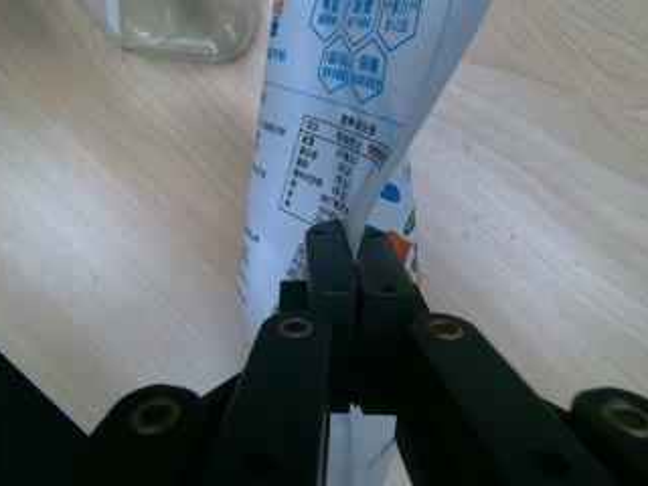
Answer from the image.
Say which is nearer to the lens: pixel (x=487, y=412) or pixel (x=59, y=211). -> pixel (x=487, y=412)
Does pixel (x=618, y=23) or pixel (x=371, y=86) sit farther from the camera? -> pixel (x=618, y=23)
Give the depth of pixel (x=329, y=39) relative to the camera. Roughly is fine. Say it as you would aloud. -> ninety-eight millimetres
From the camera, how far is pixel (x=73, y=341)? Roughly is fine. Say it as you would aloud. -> one hundred ninety-three millimetres
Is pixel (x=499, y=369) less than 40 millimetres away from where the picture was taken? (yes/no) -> no
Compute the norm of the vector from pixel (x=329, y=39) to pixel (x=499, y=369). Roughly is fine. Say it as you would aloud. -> seventy-six millimetres
